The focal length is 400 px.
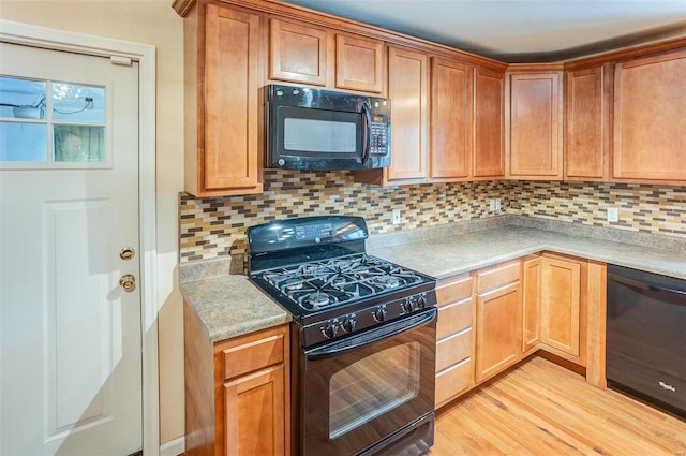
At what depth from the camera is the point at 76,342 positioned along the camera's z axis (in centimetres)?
181

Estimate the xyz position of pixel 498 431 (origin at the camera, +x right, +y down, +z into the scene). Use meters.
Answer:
(0.87, 1.13, 2.20)

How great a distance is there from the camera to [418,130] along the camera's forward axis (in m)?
2.42

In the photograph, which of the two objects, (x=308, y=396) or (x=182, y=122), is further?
(x=182, y=122)

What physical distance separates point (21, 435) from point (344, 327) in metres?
1.51

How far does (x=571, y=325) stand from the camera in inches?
106

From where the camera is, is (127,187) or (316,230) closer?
(127,187)

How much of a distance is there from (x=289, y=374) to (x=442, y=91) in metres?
1.93

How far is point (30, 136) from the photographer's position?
1640mm

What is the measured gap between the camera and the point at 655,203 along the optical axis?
2.72 meters

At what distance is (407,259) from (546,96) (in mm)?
1671

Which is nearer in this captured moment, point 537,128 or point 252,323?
point 252,323

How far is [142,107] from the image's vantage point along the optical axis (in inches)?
71.6

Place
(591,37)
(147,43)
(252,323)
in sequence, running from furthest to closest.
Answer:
(591,37)
(147,43)
(252,323)

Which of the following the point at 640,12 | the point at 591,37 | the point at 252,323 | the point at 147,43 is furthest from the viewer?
the point at 591,37

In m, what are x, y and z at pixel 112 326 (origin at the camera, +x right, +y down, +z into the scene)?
(-1.10, 0.47, 1.88)

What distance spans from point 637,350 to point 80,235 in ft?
10.2

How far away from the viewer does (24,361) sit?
5.58 feet

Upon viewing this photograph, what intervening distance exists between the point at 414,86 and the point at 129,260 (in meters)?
1.83

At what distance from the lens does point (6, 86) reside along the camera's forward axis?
158 centimetres

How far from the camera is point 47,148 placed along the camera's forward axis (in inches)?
65.8

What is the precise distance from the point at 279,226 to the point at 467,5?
1.52 m

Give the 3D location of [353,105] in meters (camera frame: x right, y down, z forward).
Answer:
(0.05, -0.62, 2.01)
